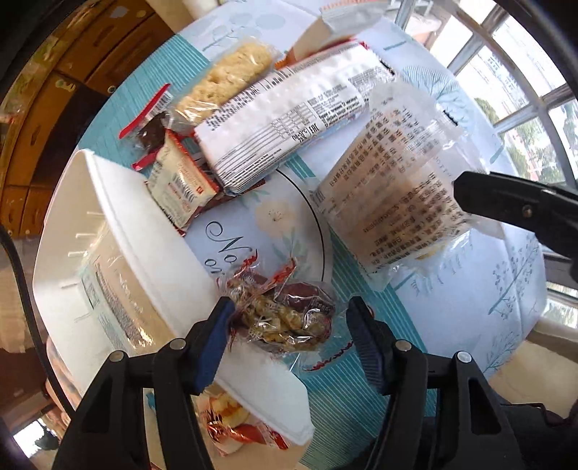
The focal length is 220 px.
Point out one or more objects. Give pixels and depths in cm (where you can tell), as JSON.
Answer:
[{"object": "long white packet", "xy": [289, 119], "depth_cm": 12.6}, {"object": "table", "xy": [513, 289]}, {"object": "nut snack", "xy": [285, 315], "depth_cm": 10.0}, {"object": "white bin", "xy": [119, 231], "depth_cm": 11.2}]

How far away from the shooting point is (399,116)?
0.079m

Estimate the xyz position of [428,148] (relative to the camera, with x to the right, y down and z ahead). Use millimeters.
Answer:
(63, -43, 78)

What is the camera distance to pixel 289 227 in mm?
185

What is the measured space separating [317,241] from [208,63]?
23.4 centimetres

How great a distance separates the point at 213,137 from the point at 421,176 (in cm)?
12.6

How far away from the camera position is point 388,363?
0.215ft

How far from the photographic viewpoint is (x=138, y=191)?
0.534 feet

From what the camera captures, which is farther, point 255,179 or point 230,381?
point 255,179

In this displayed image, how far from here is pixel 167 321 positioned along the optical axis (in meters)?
0.108

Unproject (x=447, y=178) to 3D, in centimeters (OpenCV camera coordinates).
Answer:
(7.1, -3.0, 7.8)

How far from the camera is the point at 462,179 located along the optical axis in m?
0.074

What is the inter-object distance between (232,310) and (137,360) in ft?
0.182

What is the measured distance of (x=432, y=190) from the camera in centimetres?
8.2

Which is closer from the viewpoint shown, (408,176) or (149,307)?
(408,176)

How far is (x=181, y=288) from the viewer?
14.0cm

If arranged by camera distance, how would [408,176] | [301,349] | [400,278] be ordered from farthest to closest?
1. [400,278]
2. [301,349]
3. [408,176]

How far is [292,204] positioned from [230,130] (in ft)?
0.260
